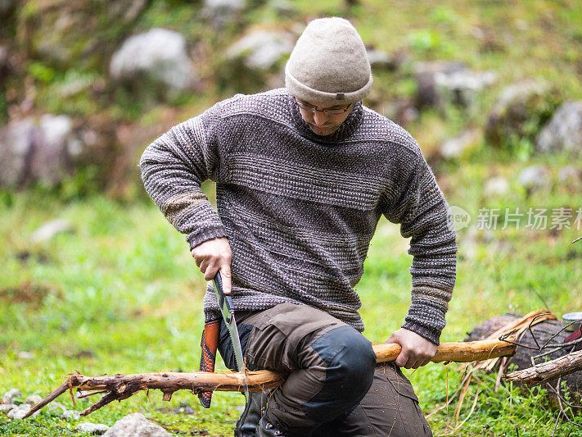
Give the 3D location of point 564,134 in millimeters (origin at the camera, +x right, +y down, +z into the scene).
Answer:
(2668, -815, 12629)

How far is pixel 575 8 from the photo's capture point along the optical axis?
55.2 ft

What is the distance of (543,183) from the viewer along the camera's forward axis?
11.8 m

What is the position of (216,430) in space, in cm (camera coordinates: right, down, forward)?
(-35, 99, 608)

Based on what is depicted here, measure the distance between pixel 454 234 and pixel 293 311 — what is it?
1136 mm

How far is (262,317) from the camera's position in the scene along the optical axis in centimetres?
488

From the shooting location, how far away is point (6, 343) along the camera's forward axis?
9.13 metres

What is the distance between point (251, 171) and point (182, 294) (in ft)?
19.6

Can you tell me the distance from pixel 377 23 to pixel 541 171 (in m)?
5.61

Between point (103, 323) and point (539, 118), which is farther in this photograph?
point (539, 118)

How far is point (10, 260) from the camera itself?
13.0m

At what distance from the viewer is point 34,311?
10468 millimetres

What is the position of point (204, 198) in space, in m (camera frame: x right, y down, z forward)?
(-0.34, -0.08, 5.12)

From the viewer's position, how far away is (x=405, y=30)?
1671 centimetres

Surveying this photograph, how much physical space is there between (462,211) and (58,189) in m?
6.34

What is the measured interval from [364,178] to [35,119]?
1236 centimetres

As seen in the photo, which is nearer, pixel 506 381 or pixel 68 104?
pixel 506 381

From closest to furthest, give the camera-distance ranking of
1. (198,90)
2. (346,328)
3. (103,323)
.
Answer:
(346,328)
(103,323)
(198,90)

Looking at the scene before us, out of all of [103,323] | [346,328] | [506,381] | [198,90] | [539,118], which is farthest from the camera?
[198,90]

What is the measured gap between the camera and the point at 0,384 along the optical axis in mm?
7039

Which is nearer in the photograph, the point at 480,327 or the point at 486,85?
the point at 480,327

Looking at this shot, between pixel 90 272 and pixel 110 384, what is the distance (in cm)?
785

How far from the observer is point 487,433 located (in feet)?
19.7
